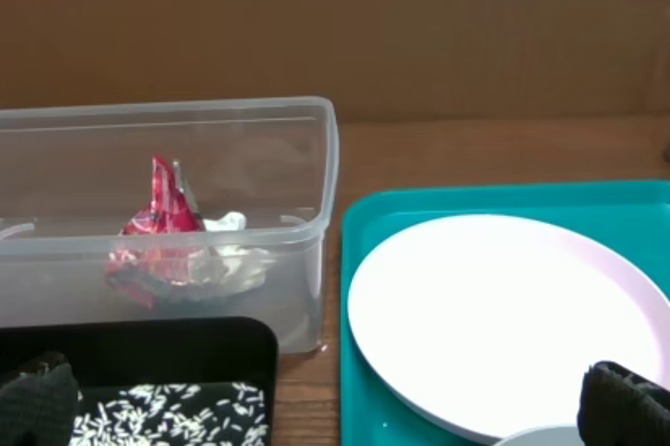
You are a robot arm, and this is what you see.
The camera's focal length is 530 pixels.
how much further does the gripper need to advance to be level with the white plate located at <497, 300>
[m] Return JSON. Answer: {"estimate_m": 0.204}
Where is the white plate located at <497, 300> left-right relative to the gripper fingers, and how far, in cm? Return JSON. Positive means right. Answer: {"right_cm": 10.7}
